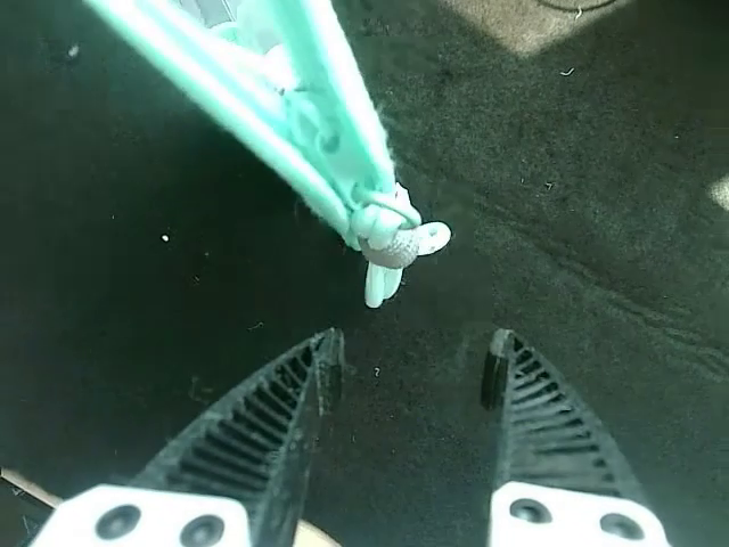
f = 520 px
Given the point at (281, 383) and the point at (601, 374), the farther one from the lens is the point at (601, 374).
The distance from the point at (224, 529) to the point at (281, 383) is 1.7 inches.
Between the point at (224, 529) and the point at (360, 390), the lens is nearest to the point at (224, 529).
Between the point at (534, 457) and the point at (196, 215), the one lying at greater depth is the point at (196, 215).
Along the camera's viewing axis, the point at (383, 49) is 12.3 inches out.
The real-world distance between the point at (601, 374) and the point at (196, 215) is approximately 10.2 inches.
